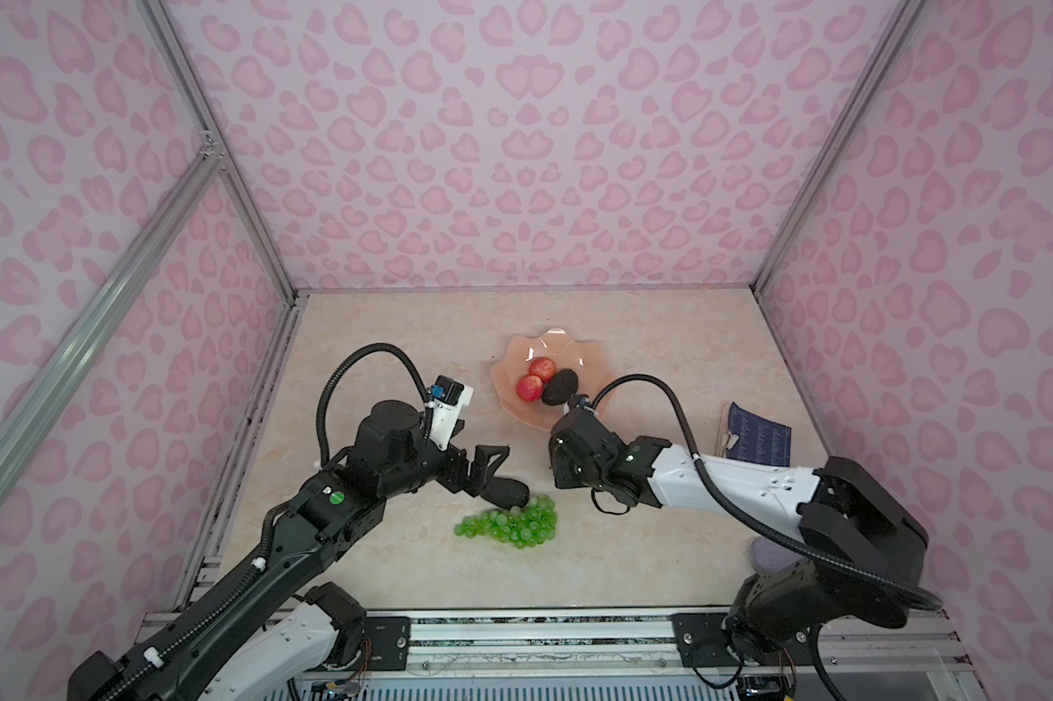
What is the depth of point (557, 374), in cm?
101.9
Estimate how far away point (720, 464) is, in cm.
55.4
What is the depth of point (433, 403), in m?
0.621
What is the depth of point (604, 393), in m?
0.787
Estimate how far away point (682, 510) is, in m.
0.881
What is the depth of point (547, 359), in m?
1.045
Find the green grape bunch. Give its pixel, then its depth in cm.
(533, 522), 81.9 cm
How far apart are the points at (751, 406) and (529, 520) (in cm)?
53.6
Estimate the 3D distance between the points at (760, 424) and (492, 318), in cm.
61.0
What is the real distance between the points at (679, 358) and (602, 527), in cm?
42.7
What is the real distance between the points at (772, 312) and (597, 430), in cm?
79.8
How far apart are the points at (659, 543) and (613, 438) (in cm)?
29.5
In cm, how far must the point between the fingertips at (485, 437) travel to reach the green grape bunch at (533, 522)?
19.0
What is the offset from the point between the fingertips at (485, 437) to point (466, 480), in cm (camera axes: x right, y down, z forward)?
-2.3, 4.1, -8.2
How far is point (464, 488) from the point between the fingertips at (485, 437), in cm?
9.7
